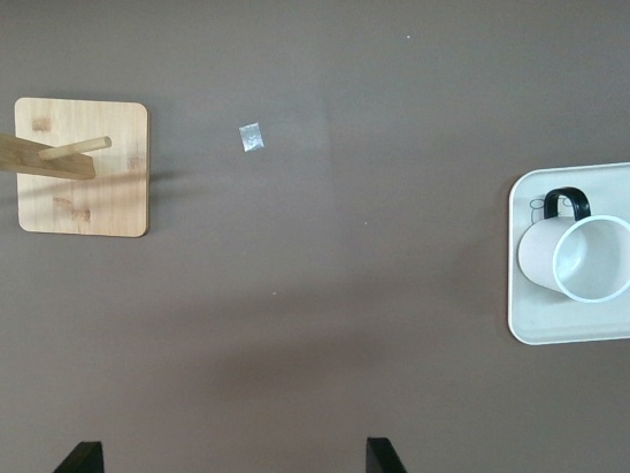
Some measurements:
Q1. Work out how much the end effector should move sideways and vertically to point at the wooden peg located at (102, 143). Use inches.
A1. 5.2 to the left, 6.4 up

Q2. Estimate the camera's range to the wooden peg located at (102, 143). Use inches. Digits only.
A2. 15.2

